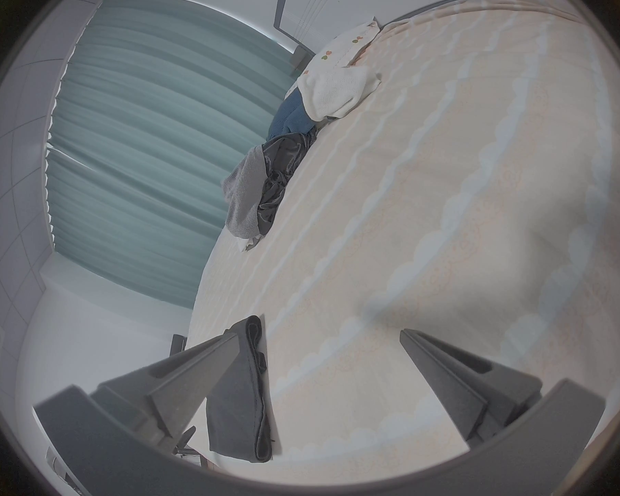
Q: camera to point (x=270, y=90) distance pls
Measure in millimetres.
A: 1095 mm.
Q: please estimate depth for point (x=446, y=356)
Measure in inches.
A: 2.1 in.
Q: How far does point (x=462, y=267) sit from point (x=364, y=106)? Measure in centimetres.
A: 30.3 cm.
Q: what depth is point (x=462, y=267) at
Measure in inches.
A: 3.3 in.
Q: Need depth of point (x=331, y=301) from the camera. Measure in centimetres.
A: 16.2 cm.
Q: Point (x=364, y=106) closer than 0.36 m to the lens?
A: Yes.
